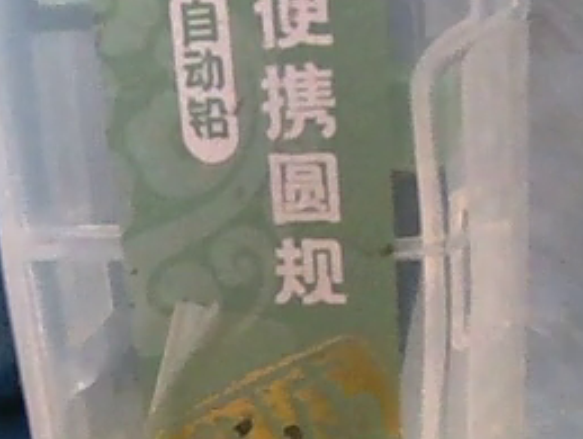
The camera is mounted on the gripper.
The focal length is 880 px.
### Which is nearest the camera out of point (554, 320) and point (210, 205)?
Point (210, 205).

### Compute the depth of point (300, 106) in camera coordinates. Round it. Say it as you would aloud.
Eight centimetres.

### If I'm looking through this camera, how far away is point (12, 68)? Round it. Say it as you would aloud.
Nine centimetres.

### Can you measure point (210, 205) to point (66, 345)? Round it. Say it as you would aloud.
Two centimetres.

